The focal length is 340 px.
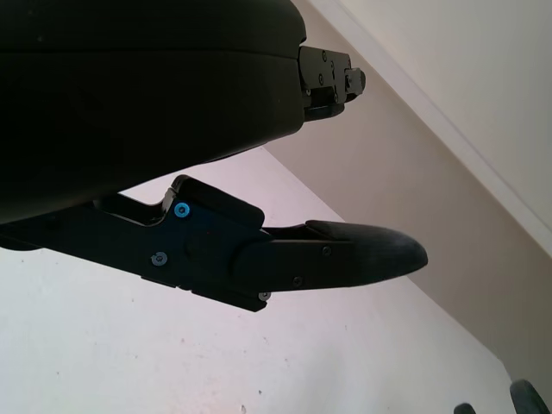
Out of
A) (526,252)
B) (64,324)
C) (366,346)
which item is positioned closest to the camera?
(64,324)

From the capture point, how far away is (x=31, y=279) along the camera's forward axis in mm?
225

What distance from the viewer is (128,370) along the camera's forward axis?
0.227 metres

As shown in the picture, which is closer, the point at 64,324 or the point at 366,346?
the point at 64,324

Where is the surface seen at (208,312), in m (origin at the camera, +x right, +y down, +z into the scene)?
(-0.061, 0.099, 0.308)

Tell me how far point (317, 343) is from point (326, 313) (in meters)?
0.056

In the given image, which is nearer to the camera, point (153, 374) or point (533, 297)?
point (153, 374)

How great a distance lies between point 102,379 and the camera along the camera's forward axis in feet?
0.695

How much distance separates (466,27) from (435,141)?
177 mm

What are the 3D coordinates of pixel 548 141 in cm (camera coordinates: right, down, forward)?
(45.2, -10.4, 55.3)

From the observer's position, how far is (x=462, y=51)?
1.705 feet

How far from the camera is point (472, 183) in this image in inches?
23.60

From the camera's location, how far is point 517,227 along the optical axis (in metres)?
0.618

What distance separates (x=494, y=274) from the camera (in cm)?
66.5

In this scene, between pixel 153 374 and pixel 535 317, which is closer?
pixel 153 374

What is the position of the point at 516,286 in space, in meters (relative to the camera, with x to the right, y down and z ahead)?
(0.480, 0.165, 0.667)

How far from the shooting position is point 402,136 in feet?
1.931

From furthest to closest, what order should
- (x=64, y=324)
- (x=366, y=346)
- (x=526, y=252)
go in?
(x=526, y=252), (x=366, y=346), (x=64, y=324)

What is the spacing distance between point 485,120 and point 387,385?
1.461ft

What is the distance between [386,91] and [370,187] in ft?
0.568

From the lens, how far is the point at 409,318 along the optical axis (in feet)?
1.911

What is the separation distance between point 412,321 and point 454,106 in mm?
372

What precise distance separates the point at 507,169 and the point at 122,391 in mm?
653
